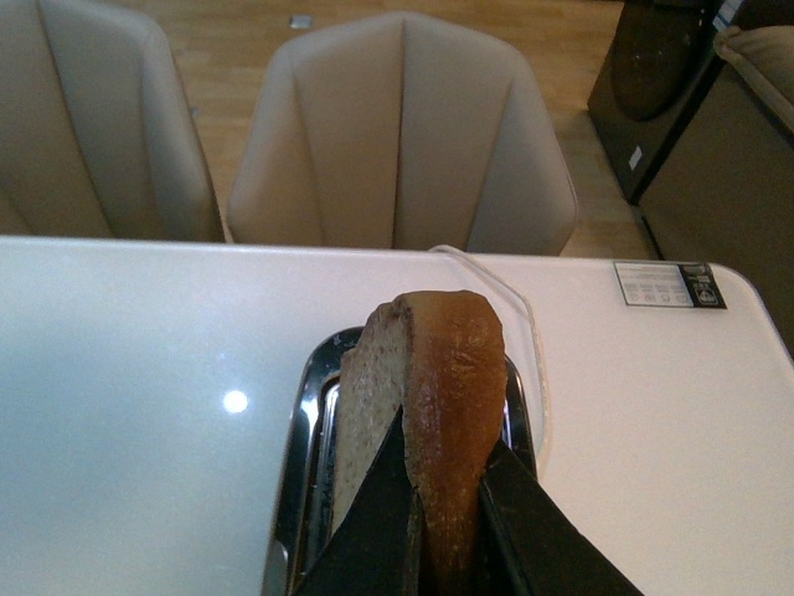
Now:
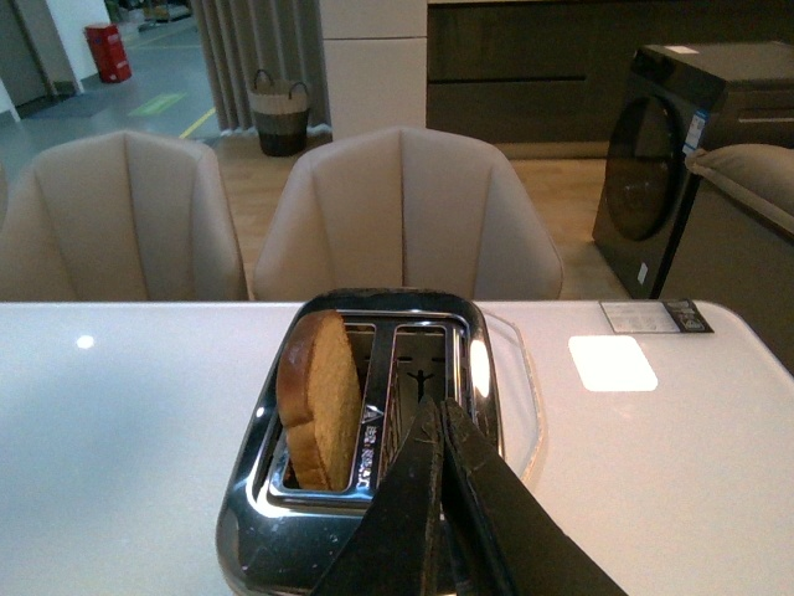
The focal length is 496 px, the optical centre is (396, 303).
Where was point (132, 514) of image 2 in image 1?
[127, 527]
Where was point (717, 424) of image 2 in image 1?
[718, 422]
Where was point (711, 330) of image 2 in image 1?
[724, 306]
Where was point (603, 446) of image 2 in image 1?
[607, 448]
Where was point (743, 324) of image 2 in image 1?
[756, 298]
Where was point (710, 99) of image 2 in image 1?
out of view
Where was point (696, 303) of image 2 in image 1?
[713, 268]
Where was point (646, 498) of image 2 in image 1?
[643, 508]
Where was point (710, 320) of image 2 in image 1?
[724, 292]
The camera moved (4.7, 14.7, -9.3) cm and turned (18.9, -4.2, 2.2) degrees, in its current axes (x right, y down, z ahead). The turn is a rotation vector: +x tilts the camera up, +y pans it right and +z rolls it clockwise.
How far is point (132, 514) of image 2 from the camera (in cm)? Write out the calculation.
Match in image 1: (127, 527)
Lens distortion: small
With the camera's turn undone = (127, 527) rotated by (-18.9, 4.2, -2.2) degrees = (127, 765)
Shift in y = 765 - 514 = 251 px
Pixels from centre = 765 - 303 = 462 px
Depth = (focal length * move down - pixels from centre * move ahead) / shift = (496 * 14.7 - 462 * (-9.3)) / 251 = (7291.2 - (-4296.6)) / 251 = 11587.8 / 251 = 46.2 cm
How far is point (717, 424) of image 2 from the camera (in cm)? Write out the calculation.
Match in image 1: (718, 422)
Lens distortion: small
With the camera's turn undone = (718, 422) rotated by (-18.9, 4.2, -2.2) degrees = (837, 614)
Shift in y = 614 - 424 = 190 px
Pixels from centre = 614 - 303 = 311 px
Depth = (focal length * move down - pixels from centre * move ahead) / shift = (496 * 14.7 - 311 * (-9.3)) / 190 = (7291.2 - (-2892.3)) / 190 = 10183.5 / 190 = 53.6 cm
